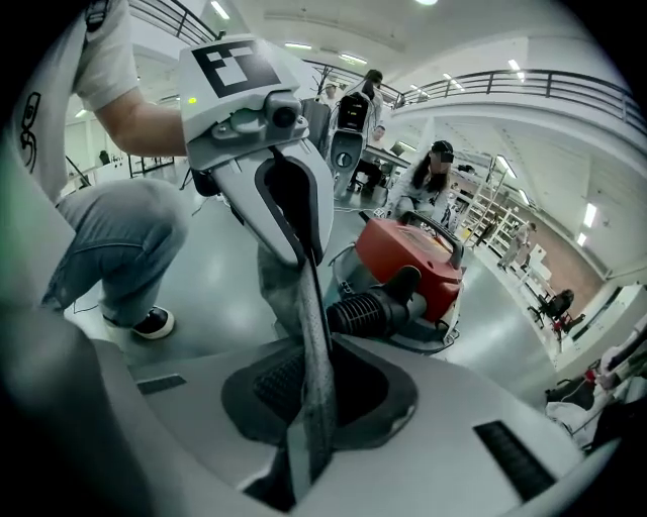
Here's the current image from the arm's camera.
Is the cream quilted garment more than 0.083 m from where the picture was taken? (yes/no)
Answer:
I'd need a view that shows the cream quilted garment, and this one doesn't.
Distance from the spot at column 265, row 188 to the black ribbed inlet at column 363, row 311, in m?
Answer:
Around 0.149 m.
